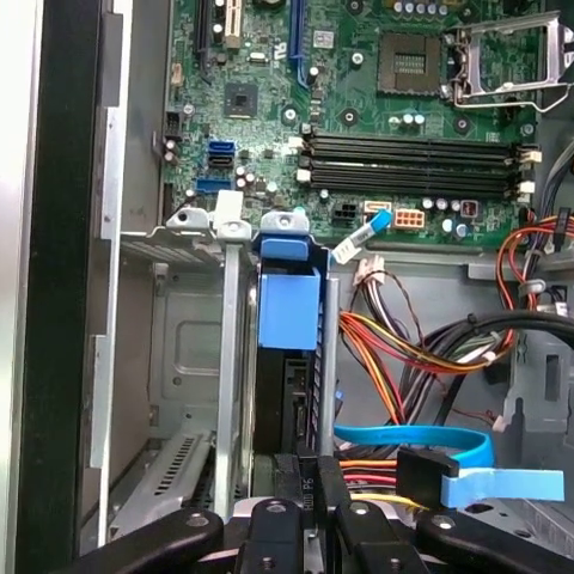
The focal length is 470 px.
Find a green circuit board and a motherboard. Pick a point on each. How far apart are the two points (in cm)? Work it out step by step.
Green circuit board: at (248, 101), depth ≈ 30.7 cm
Motherboard: at (312, 107), depth ≈ 30.9 cm
Difference in the image plane ≈ 4.2 cm
Depth difference = 30.9 - 30.7 = 0.2 cm
Total distance = √(difference in the image plane² + depth difference²) = √(4.2² + 0.2²) = 4.2 cm
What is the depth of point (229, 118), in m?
0.31
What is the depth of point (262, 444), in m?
0.17
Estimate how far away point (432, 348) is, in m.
0.27
